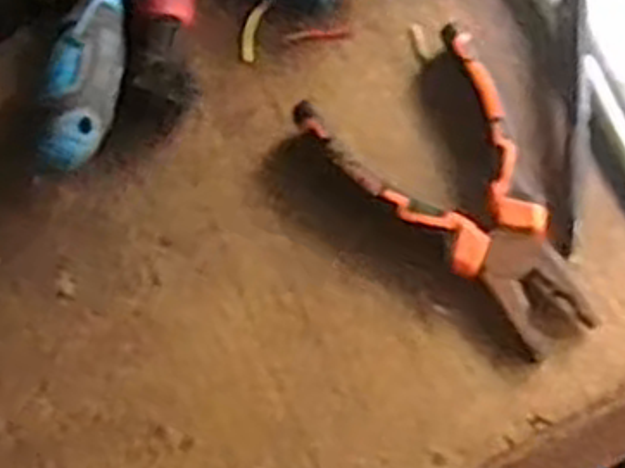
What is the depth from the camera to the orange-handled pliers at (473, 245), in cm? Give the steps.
Edges: (295, 104), (596, 324)
Actual size across the line of sight ~ 15.6 cm
Size in the image = sqrt((596 - 295)**2 + (324 - 104)**2) = 373 px
Focal length ~ 1190 px
Distance from the camera = focal length * actual size / size in the image = 1190 * 15.6 / 373 = 49.8 cm
